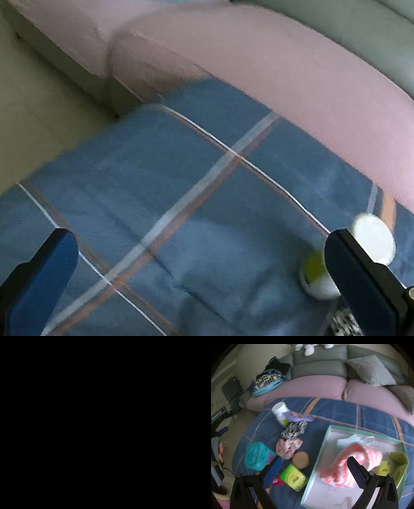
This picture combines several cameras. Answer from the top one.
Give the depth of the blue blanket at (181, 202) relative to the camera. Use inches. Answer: 12.0 in
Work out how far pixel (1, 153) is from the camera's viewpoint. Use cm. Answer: 79.2 cm
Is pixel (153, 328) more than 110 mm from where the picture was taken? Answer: Yes
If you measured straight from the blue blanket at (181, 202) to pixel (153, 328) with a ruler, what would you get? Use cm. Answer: 13.2 cm
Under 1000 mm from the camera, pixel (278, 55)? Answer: Yes
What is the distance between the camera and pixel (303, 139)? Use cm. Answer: 44.1 cm
